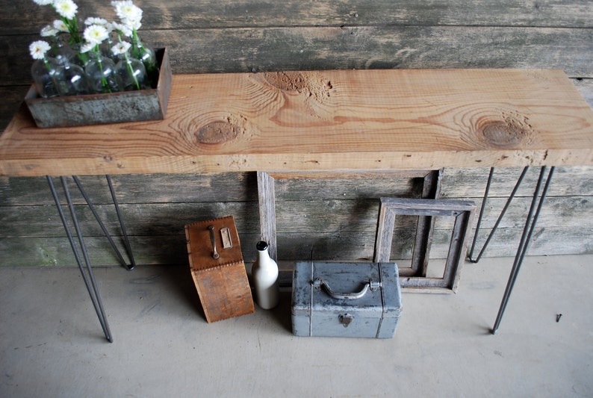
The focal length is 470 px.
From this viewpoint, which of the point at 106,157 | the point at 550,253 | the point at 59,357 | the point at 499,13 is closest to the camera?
the point at 106,157

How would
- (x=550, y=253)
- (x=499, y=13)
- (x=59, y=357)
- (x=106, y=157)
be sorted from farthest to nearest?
(x=550, y=253), (x=59, y=357), (x=499, y=13), (x=106, y=157)

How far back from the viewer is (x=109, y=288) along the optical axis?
2.11 metres

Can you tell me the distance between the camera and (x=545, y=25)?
1528 mm

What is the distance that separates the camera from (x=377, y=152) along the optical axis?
1262 mm

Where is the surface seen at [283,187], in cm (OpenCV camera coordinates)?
(-5, -5, 192)

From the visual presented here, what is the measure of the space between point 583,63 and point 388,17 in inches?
27.6

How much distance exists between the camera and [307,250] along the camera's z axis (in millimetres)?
2146

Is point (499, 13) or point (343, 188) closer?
point (499, 13)

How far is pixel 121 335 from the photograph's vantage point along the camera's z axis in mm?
1926

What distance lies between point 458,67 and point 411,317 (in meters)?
1.01

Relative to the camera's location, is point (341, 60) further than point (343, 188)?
No

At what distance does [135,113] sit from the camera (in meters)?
1.33

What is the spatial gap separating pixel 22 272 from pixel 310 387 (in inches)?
56.7

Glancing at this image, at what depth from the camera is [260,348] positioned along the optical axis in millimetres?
1874

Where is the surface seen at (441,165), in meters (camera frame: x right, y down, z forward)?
(0.40, -0.09, 1.30)

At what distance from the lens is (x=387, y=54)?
157 centimetres

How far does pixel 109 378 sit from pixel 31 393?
0.28 meters

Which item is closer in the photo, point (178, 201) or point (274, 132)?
point (274, 132)

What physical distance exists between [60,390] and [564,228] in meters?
2.18

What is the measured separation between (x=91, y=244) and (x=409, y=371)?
147 cm

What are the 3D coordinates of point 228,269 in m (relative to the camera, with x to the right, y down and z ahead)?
(-0.25, 0.26, 1.76)

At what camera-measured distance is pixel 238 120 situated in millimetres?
1368
